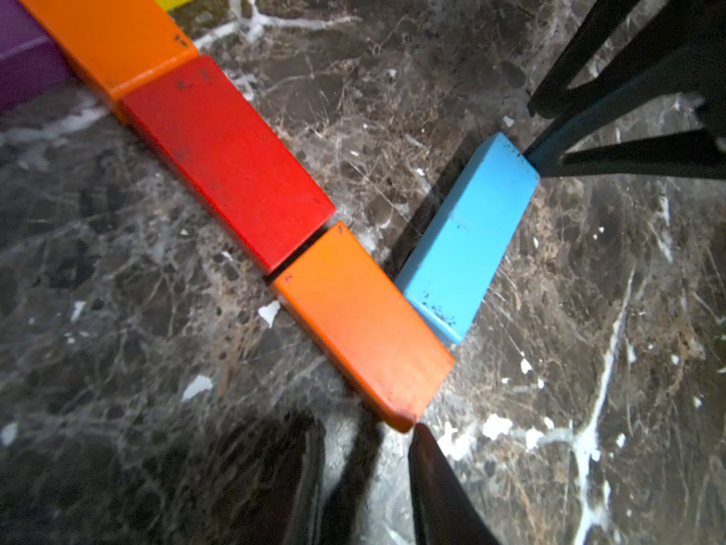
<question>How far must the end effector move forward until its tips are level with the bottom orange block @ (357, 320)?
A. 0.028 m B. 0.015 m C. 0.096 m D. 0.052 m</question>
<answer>B</answer>
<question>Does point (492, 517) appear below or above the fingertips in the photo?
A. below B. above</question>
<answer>A</answer>
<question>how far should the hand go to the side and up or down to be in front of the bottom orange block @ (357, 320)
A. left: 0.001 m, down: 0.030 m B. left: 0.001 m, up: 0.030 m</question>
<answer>B</answer>
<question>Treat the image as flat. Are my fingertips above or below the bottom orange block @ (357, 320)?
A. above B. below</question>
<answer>B</answer>
